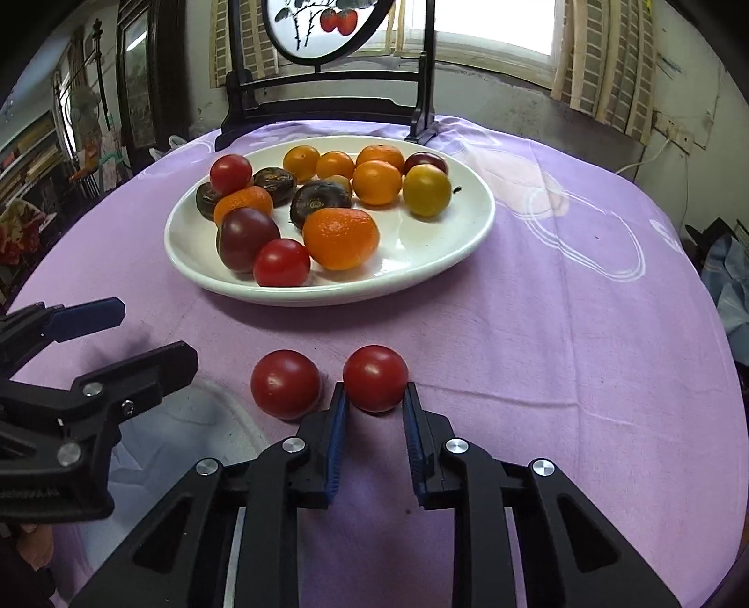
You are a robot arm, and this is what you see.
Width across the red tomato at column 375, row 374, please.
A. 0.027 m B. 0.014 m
A
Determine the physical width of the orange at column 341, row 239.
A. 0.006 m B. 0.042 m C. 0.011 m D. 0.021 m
B
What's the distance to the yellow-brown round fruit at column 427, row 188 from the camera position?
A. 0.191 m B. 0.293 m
A
